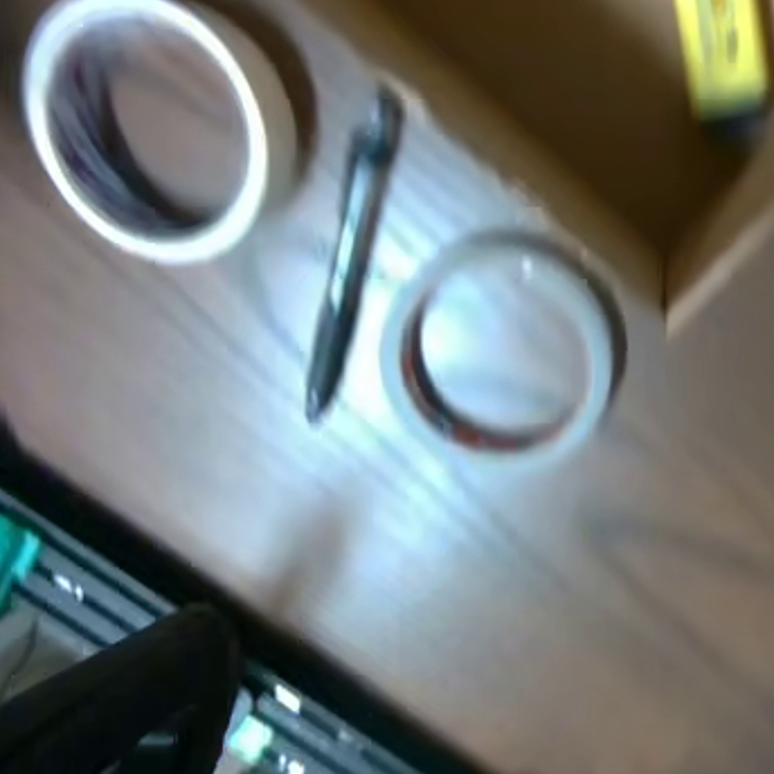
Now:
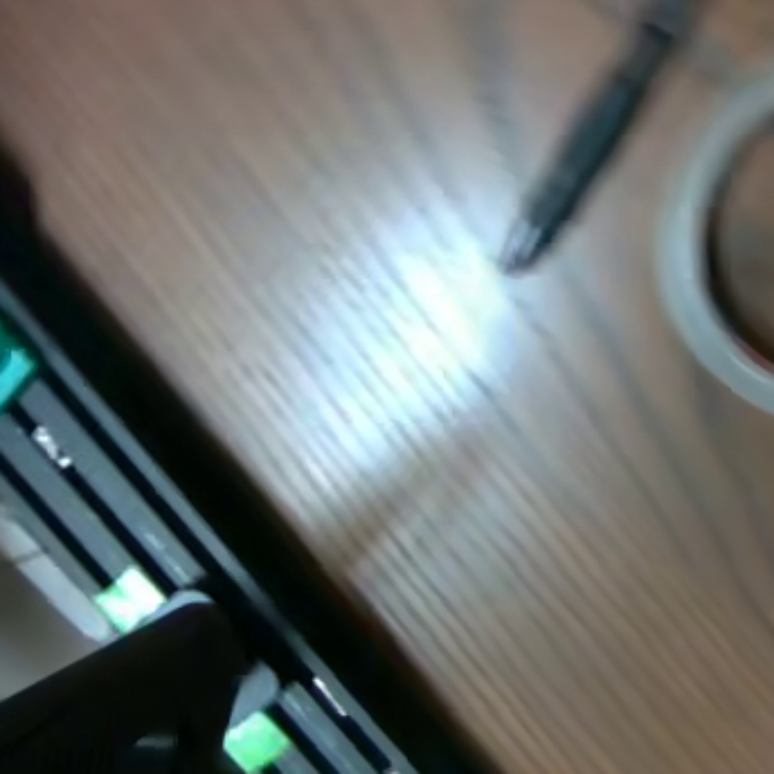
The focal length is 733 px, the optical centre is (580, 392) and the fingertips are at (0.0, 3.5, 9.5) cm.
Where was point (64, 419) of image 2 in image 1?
[71, 567]
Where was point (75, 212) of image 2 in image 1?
[39, 434]
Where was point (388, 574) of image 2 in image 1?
[308, 614]
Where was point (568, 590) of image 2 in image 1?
[417, 598]
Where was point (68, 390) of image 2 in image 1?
[68, 548]
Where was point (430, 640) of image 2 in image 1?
[346, 647]
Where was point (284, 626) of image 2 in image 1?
[247, 657]
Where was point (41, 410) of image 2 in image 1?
[55, 564]
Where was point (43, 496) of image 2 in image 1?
[74, 617]
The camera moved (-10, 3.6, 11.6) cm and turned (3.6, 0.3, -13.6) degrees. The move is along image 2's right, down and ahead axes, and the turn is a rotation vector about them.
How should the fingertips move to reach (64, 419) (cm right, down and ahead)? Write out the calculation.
In image 1: (71, 567)
Lens distortion: small
With the camera's turn undone = (71, 567) rotated by (-3.6, -0.3, 13.6) degrees = (26, 489)
Parallax in y = 489 - 419 = 70 px
Pixels from centre = 489 - 392 = 97 px
Depth = (focal length * move down - pixels from centre * move ahead) / parallax = (733 * 3.6 - 97 * 11.6) / 70 = (2638.8 - 1125.2) / 70 = 1513.6 / 70 = 21.6 cm
Right of the camera ≈ -15.4 cm
Down from the camera ≈ 0.8 cm
From the fingertips = (right, down, depth) - fingertips = (-15.4, 0.8, 21.6) - (0.0, 3.5, 9.5) = (-15.4, -2.7, 12.1) cm
Is that point where the fingertips would close? no
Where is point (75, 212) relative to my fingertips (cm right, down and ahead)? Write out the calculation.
In image 1: (39, 434)
Lens distortion: small
With the camera's turn undone = (39, 434) rotated by (-3.6, -0.3, 13.6) degrees = (33, 351)
Parallax in y = 351 - 212 = 139 px
Pixels from centre = 351 - 392 = -41 px
Depth = (focal length * move down - pixels from centre * move ahead) / parallax = (733 * 3.6 - (-41) * 11.6) / 139 = (2638.8 - (-475.6)) / 139 = 3114.4 / 139 = 22.4 cm
Right of the camera ≈ -15.7 cm
Down from the camera ≈ -5.6 cm
From the fingertips = (right, down, depth) - fingertips = (-15.7, -5.6, 22.4) - (0.0, 3.5, 9.5) = (-15.7, -9.1, 12.9) cm
Is that point where the fingertips would close? no
